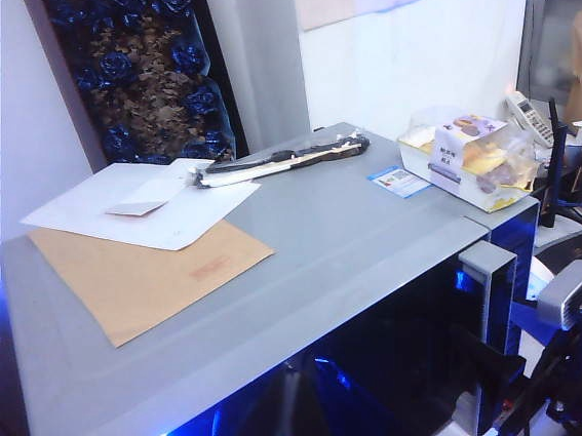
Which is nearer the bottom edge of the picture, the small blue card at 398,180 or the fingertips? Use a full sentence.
The fingertips are nearer the bottom of the picture than the small blue card at 398,180.
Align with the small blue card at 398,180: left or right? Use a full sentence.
With the gripper as reference, the small blue card at 398,180 sits to the right.
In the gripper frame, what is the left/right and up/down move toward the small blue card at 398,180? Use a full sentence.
To center the small blue card at 398,180 on the tool axis, the gripper moves 7.4 cm right and 16.0 cm down.
